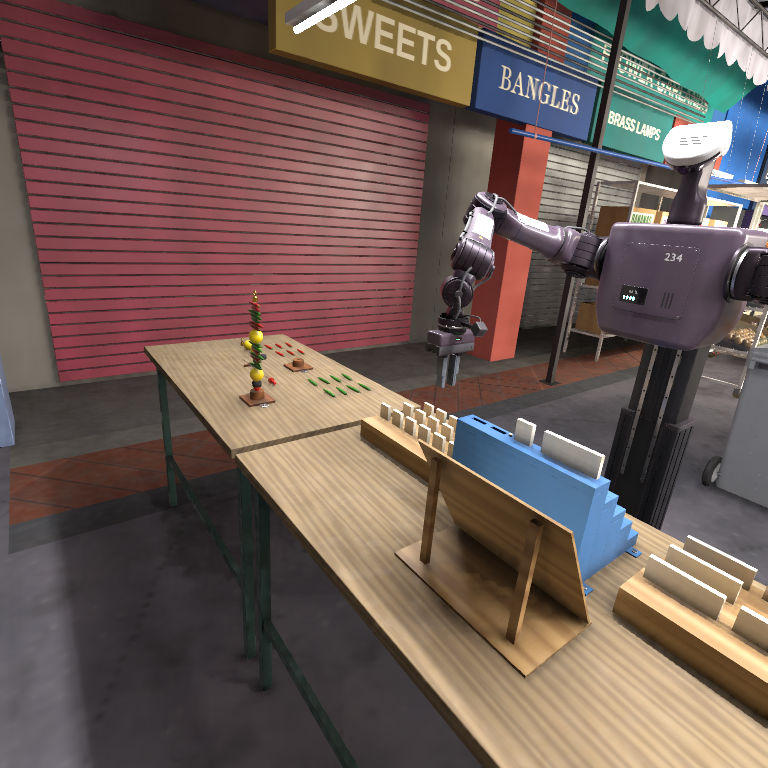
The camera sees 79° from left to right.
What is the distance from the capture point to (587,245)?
1.213 meters

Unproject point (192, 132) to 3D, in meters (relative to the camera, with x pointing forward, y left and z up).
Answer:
(3.604, 1.497, 1.966)

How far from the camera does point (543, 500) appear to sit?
821mm

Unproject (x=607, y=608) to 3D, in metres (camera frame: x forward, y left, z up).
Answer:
(0.778, -0.377, -0.379)

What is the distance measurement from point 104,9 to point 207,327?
7.428 ft

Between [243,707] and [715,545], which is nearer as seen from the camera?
[243,707]

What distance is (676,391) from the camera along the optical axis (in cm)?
124.5

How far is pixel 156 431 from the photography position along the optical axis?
118.03 inches

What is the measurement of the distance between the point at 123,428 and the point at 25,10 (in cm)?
264.7

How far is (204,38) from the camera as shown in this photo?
11.363 feet

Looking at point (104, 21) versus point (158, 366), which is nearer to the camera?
point (158, 366)

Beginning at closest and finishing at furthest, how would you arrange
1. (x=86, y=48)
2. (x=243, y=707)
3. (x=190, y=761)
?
(x=190, y=761) → (x=243, y=707) → (x=86, y=48)

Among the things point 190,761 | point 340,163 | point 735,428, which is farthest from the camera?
point 340,163

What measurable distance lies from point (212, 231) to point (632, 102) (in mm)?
4812

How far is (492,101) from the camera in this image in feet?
13.108

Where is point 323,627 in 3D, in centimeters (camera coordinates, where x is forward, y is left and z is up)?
(165.7, 21.7, -87.5)

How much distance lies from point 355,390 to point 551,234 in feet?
2.691

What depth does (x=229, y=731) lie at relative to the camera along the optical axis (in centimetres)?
130.5

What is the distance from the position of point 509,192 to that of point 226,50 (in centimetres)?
276.5

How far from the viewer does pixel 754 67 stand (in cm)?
520.3

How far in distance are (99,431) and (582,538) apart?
3.056m

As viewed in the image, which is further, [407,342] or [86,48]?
[407,342]

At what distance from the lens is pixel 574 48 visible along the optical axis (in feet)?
13.942
